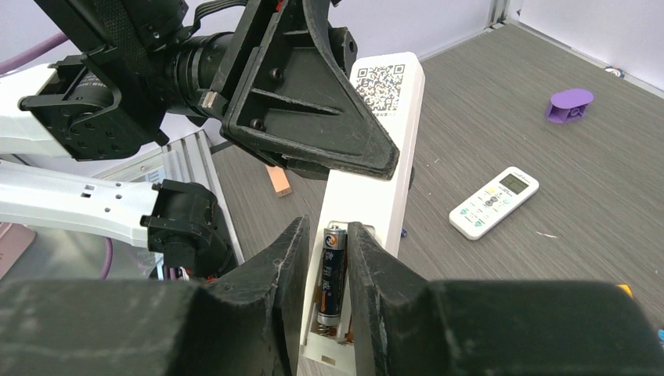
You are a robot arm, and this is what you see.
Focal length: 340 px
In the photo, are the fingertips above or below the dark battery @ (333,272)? The fingertips appear above the dark battery @ (333,272) in the photo.
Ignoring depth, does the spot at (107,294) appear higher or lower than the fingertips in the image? The spot at (107,294) is lower in the image.
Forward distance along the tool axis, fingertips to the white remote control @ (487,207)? Approx. 186 millimetres.
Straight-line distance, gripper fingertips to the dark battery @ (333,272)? My estimate: 19 millimetres.
